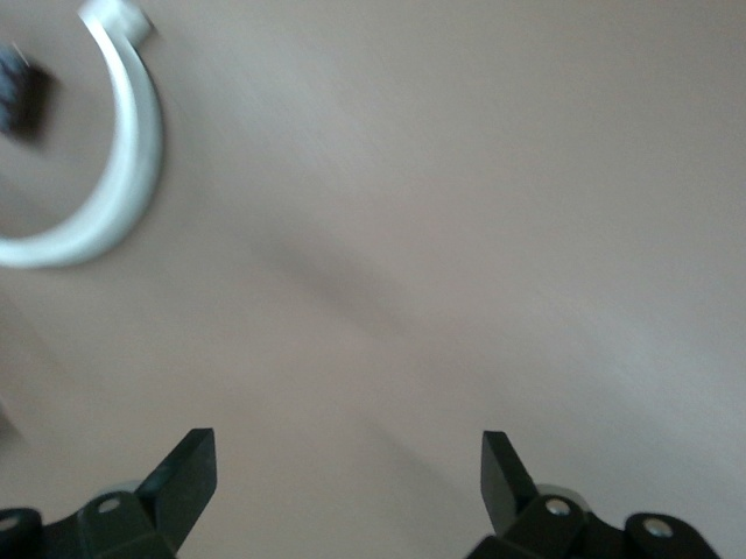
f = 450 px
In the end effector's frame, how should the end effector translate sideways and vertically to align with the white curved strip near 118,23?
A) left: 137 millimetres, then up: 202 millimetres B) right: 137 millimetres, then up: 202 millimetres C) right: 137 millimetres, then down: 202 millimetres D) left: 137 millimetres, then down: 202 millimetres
A) left: 137 millimetres, then up: 202 millimetres
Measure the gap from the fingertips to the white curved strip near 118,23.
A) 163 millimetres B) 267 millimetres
B) 267 millimetres
